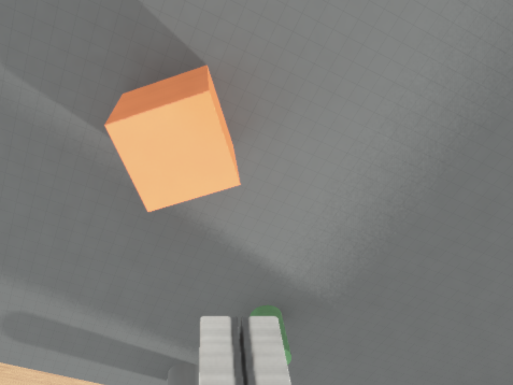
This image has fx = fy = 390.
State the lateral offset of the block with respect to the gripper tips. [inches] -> left: 0.9 inches
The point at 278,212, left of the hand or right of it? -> right
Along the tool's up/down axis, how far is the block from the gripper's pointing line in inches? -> up: 0.8 inches
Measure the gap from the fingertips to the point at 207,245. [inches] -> roughly 6.8 inches
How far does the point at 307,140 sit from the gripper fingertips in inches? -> roughly 6.4 inches
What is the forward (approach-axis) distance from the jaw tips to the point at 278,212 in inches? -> roughly 6.0 inches
